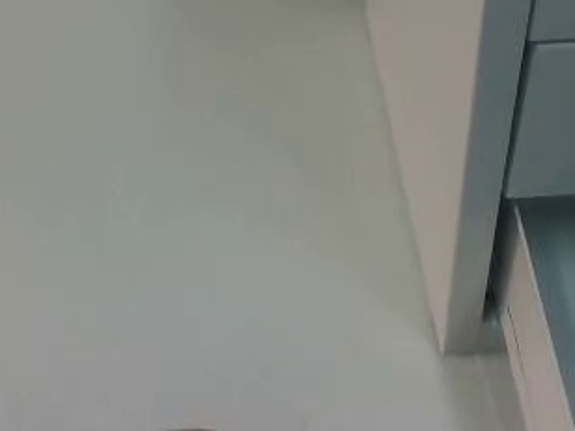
Q1. I need to know which of the spot at [43, 198] and the spot at [144, 430] is farther from the camera.
A1. the spot at [43, 198]

Q2. From where this photo was taken, how far away is the spot at [266, 403]?
A2. 49.7 cm

Q3. From the camera, how far is the spot at [437, 103]?
A3. 47.0 cm

Q4. Compute the depth of the spot at [47, 92] in camera coordinates.
A4. 65.0 cm

Q5. At what distance from the camera does the spot at [555, 295] appear?
A5. 50.3 cm

Q6. How far does the spot at [514, 183] lie from the point of view of this shot?
A6. 43.7 cm

